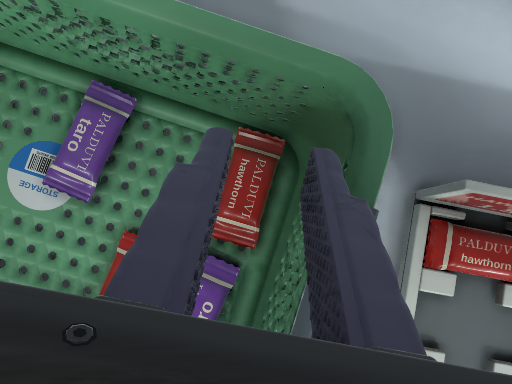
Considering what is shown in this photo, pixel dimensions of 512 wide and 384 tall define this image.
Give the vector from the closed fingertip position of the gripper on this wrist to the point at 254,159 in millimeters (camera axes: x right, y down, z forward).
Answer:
(-6, -6, 67)

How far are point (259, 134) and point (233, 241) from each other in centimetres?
6.3

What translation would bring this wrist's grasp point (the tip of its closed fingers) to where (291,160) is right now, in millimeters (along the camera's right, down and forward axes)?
(16, -7, 81)

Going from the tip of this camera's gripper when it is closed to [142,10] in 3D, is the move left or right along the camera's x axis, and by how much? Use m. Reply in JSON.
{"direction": "left", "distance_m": 0.058}

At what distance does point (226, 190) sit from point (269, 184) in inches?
0.97

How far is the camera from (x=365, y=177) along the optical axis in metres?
0.226

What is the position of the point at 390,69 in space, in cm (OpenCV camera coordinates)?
(8.3, -7.5, 30.1)

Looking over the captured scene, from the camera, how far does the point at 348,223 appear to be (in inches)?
5.63

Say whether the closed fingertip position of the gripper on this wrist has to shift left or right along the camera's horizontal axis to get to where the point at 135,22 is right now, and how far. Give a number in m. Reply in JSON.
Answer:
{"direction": "left", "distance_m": 0.063}

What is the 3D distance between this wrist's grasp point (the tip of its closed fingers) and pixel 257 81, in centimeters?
6.1

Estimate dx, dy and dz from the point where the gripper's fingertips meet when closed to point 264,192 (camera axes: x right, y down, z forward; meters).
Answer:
(0.000, 0.012, 0.066)

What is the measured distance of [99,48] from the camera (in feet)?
0.880

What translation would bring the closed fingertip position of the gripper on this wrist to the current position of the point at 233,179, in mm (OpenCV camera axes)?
(-18, 5, 66)

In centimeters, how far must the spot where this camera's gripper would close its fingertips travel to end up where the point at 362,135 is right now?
5.4

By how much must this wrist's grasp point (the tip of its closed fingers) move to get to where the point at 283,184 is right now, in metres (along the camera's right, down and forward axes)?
(0.011, 0.007, 0.079)

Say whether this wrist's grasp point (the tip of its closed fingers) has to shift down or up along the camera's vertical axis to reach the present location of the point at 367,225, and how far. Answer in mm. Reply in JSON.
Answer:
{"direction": "down", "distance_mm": 22}

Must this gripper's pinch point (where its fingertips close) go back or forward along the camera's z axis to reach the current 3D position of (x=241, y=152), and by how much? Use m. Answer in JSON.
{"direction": "forward", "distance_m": 0.067}

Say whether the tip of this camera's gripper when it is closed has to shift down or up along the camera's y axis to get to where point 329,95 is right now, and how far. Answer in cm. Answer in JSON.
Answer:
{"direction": "up", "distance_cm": 3.6}

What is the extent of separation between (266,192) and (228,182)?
0.87 inches

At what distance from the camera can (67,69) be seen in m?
0.285
